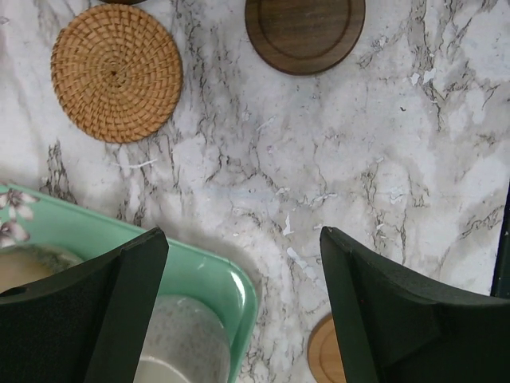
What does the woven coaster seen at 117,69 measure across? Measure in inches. 4.2 inches
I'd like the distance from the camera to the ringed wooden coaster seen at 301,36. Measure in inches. 9.3 inches
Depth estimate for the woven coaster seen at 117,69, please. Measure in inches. 9.7 inches
